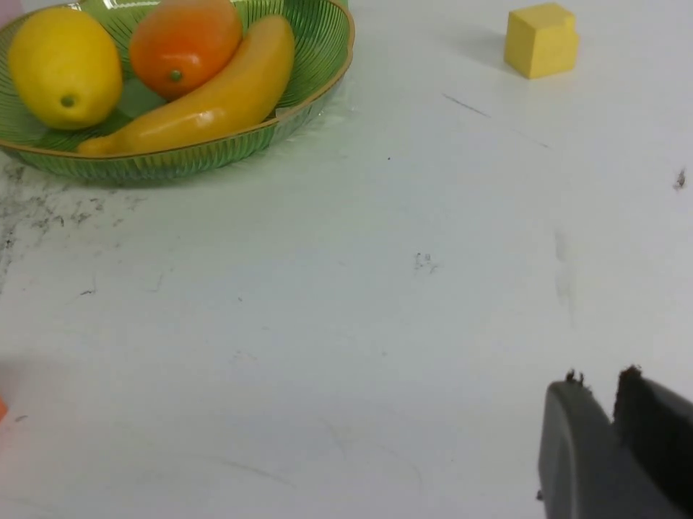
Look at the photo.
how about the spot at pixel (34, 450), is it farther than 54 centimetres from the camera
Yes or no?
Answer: no
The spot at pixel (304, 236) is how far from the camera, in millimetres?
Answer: ~335 millimetres
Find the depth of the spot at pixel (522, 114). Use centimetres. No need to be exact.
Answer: ~41 centimetres
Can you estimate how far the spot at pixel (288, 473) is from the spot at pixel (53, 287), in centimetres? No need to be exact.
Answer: ~16 centimetres
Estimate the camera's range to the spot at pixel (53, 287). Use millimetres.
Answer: ~318 millimetres
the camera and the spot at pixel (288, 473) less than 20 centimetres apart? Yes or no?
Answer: no
